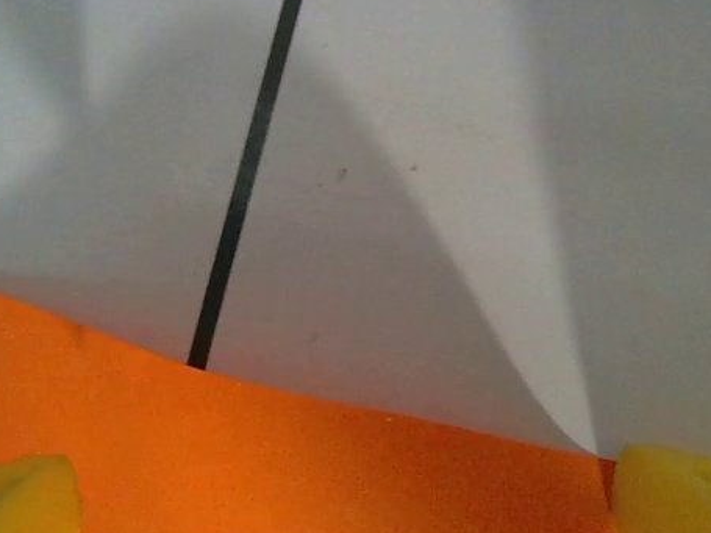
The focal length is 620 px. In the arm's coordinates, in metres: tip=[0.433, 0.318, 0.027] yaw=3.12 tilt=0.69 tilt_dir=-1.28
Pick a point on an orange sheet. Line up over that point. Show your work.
Orange sheet: at (246, 504)
Where the gripper would land: (357, 473)
Error right in the picture ~ -0.020 m
Error up in the picture ~ -0.005 m
Picture right, in the arm's axes = (cos(yaw), sin(yaw)) = (cos(3.12), sin(3.12)) = (-1.000, 0.022)
Picture up, in the arm's axes = (-sin(yaw), cos(yaw)) = (-0.022, -1.000)
Move = error right * picture right + error up * picture up = -0.020 * (-1.000, 0.022) + (-0.005) * (-0.022, -1.000) = (0.020, 0.005) m
Goal = tip + move = (0.433, 0.318) + (0.020, 0.005) = (0.453, 0.323) m
Length of the move = sqrt(0.020**2 + 0.005**2) = 0.021 m
Lined up before the move (within 0.02 m)? 0.021 >= 0.02, so no
